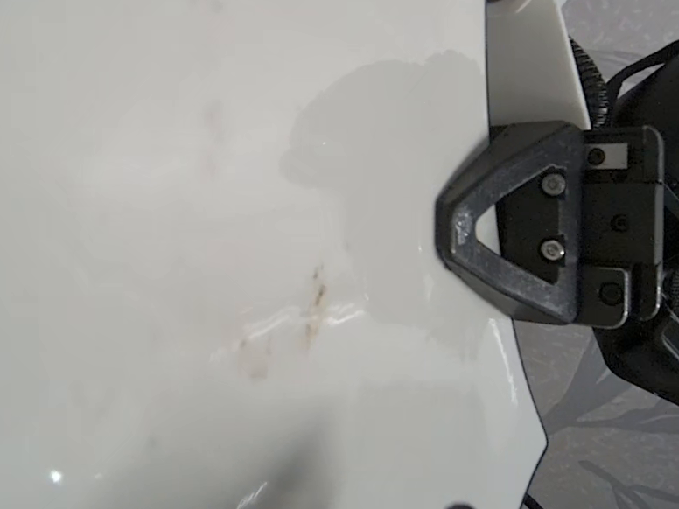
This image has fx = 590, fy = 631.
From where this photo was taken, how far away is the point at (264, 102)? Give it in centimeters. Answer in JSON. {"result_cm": 7.3}
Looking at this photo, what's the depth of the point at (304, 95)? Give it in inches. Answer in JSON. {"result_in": 3.2}
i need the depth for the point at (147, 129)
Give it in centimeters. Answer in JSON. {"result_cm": 5.7}
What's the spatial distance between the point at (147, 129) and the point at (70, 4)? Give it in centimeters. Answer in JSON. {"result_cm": 1.3}
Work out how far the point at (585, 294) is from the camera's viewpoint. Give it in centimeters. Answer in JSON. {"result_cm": 22.1}
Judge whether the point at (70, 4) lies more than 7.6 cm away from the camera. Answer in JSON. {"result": false}
